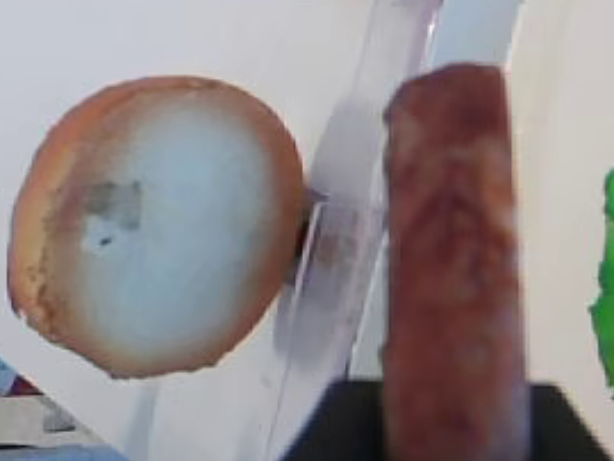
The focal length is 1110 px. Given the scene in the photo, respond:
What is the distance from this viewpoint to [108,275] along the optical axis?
0.331m

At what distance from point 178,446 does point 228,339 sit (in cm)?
8.6

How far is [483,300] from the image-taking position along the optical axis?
99 mm

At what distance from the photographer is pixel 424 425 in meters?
0.097

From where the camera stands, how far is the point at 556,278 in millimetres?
307

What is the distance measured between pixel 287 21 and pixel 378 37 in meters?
0.050

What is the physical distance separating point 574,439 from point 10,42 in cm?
48.0

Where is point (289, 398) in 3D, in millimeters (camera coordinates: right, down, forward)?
(-6, 57, 378)

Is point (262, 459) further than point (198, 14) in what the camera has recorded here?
No

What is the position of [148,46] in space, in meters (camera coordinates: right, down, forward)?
(-0.063, -0.074, 0.459)

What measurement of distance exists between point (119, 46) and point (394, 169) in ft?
1.244

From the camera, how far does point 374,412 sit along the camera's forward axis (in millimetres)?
109

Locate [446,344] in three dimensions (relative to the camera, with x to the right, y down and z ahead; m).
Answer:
(0.012, 0.010, 0.098)

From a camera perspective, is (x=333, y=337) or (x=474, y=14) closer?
(x=474, y=14)

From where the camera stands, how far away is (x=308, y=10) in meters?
0.386

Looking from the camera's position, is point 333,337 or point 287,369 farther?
point 287,369

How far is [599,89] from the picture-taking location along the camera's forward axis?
29.9cm

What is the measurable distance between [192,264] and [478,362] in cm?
25.4

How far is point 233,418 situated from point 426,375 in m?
0.317

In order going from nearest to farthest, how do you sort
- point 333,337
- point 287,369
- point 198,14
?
point 333,337 < point 287,369 < point 198,14

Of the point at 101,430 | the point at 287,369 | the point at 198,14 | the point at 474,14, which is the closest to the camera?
the point at 474,14

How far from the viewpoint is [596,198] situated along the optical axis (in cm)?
29.8

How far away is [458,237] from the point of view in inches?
4.03
